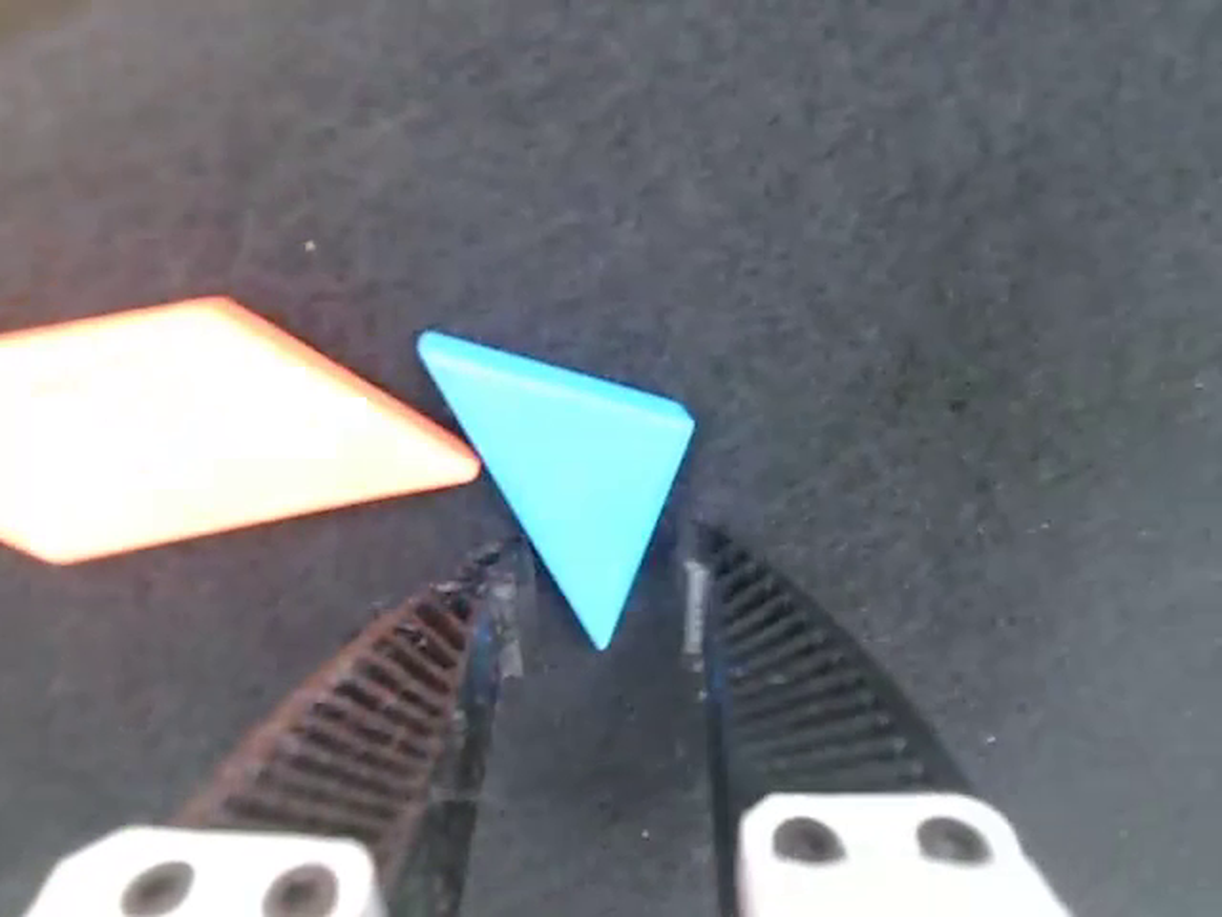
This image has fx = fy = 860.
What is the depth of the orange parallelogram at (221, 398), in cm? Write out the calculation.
Actual span ≈ 2.7 cm
Opposite edges: (204, 299), (244, 526)
Span in the image = sqrt((244 - 204)^2 + (526 - 299)^2) = 230 px
Depth = focal length * actual span / span in the image = 860 * 2.7 / 230 = 10.1 cm
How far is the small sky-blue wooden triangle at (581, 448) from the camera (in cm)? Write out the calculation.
Actual span ≈ 2.3 cm
Opposite edges: (504, 496), (665, 398)
Span in the image = sqrt((665 - 504)^2 + (496 - 398)^2) = 188 px
Depth = focal length * actual span / span in the image = 860 * 2.3 / 188 = 10.5 cm
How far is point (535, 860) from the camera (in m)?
0.14
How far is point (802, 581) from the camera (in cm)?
13.1
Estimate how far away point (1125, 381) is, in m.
0.13
